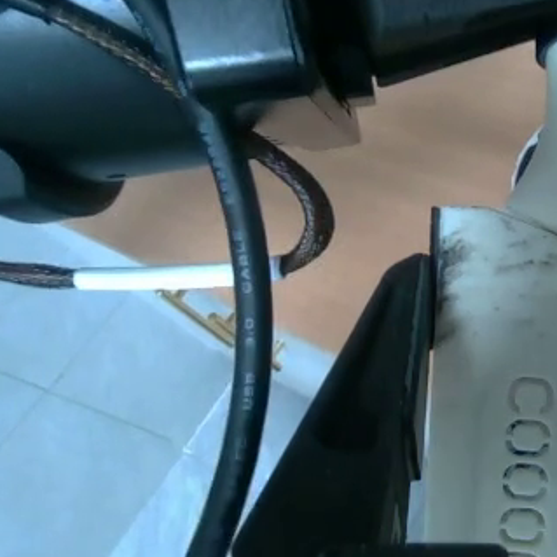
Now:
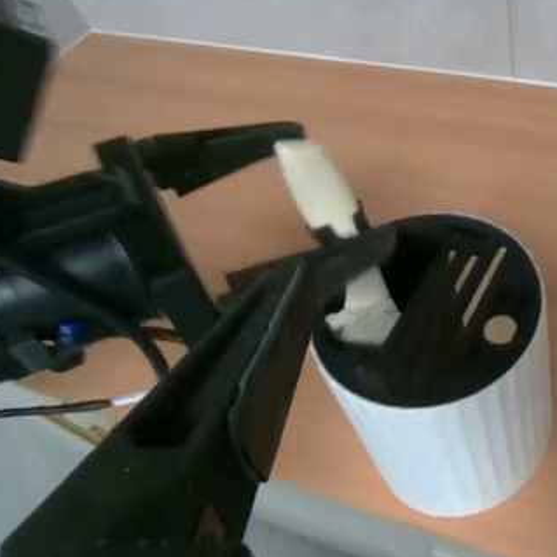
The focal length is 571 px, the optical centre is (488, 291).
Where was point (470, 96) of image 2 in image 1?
out of view
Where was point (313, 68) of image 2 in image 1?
out of view
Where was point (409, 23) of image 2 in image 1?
out of view
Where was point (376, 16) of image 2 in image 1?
out of view
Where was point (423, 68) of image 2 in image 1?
out of view
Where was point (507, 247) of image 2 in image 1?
out of view
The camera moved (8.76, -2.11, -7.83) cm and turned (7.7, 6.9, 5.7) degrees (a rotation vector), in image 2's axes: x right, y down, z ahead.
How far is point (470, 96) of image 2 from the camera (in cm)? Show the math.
Match in image 1: out of view, so can't triangulate
Depth by eye ≈ 80.0 cm
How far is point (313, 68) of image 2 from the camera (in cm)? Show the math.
Match in image 1: out of view, so can't triangulate
Depth by eye ≈ 88.7 cm
